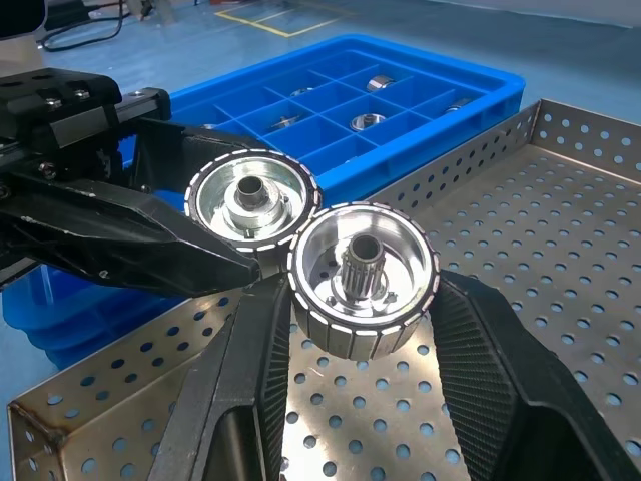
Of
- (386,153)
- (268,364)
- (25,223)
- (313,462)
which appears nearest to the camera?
(268,364)

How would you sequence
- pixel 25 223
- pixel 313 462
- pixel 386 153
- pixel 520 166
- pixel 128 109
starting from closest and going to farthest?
1. pixel 25 223
2. pixel 128 109
3. pixel 313 462
4. pixel 386 153
5. pixel 520 166

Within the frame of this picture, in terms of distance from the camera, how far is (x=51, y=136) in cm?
12.0

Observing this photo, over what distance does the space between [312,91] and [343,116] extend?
8.2cm

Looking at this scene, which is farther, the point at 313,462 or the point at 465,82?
the point at 465,82

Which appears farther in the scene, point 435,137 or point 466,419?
point 435,137

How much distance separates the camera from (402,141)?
0.278m

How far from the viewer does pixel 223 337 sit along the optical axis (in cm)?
7.2

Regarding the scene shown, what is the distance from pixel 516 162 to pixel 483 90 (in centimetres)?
8.7

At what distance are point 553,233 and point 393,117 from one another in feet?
0.534

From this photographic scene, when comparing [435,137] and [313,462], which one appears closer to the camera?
[313,462]

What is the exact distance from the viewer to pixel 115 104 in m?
0.141

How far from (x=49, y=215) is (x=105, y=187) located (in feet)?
0.052

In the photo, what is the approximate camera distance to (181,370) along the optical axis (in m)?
0.227

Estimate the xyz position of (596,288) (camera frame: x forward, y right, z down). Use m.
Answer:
(0.237, 0.170, 0.029)

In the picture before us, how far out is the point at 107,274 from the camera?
106mm

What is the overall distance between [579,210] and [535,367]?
279mm

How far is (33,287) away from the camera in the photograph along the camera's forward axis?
0.206 metres

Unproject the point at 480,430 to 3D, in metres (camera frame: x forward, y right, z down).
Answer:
(0.070, 0.030, 0.034)

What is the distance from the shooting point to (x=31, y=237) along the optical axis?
0.105m

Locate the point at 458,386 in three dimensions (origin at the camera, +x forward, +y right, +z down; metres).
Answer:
(0.082, 0.030, 0.030)

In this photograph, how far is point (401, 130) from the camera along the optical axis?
359 mm

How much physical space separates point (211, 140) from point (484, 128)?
0.247 meters
